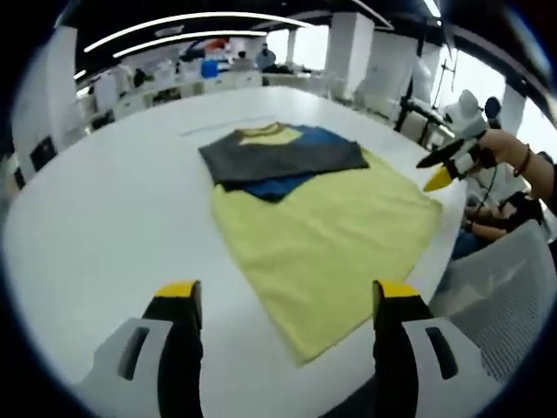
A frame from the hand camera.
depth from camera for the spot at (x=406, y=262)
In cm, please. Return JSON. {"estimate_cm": 18.9}
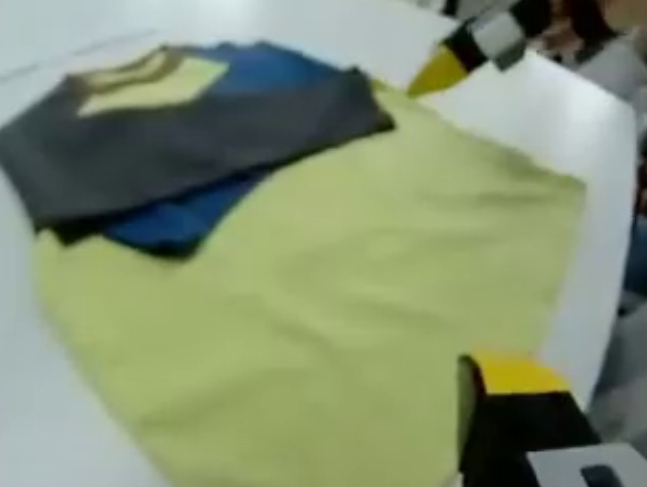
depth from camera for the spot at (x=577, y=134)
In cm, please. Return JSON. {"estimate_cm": 43.2}
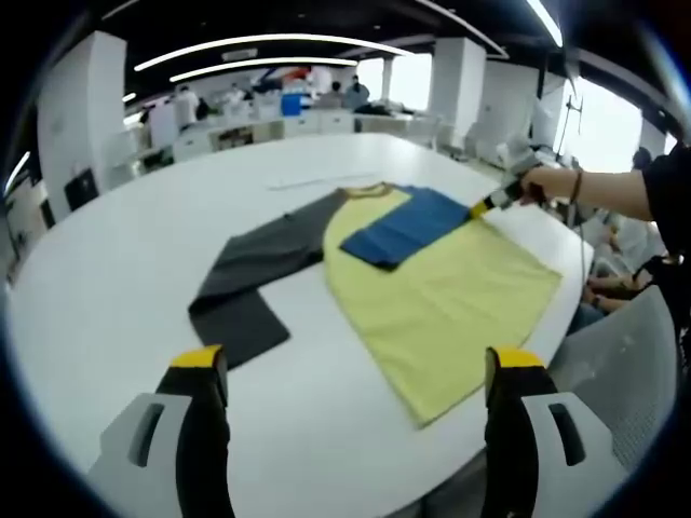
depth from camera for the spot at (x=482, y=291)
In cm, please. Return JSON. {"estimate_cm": 27.3}
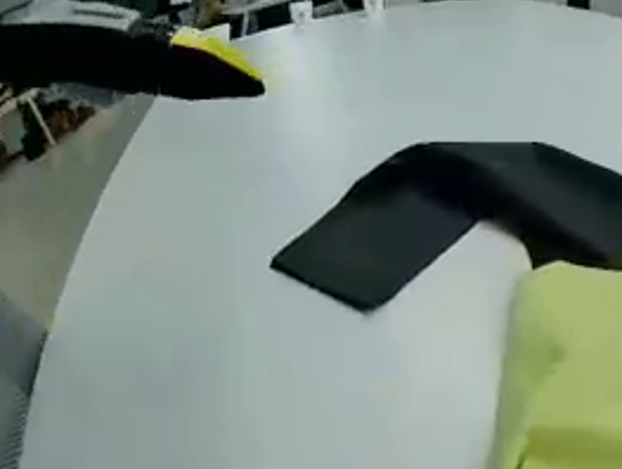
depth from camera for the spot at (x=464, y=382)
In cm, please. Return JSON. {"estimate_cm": 19.3}
